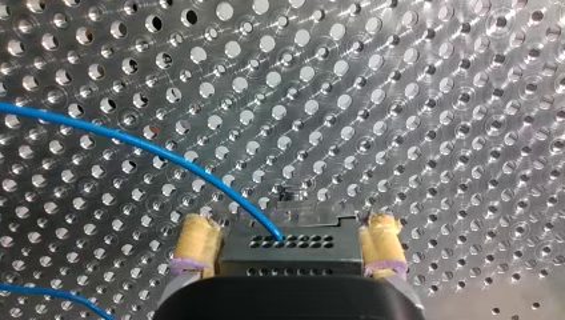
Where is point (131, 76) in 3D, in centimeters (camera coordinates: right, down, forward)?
(-8.7, -5.4, 22.9)

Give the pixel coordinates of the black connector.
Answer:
[293,251]

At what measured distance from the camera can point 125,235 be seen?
26.9 cm

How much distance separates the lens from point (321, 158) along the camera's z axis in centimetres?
24.8

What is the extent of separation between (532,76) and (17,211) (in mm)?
331

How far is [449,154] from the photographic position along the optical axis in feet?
0.819

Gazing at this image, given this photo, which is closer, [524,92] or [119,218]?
[524,92]

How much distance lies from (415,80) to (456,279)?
150mm

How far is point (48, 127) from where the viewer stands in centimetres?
24.0

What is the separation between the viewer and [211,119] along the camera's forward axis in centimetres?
23.9

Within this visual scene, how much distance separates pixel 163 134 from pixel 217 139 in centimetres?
3.3

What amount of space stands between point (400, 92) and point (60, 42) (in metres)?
0.193

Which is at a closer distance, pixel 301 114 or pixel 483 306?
pixel 301 114

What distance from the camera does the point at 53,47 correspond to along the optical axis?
8.76 inches

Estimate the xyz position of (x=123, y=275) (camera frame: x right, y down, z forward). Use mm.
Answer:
(-112, 73, 281)

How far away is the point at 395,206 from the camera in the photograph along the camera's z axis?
0.262 metres

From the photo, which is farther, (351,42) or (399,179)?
(399,179)

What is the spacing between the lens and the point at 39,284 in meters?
0.286
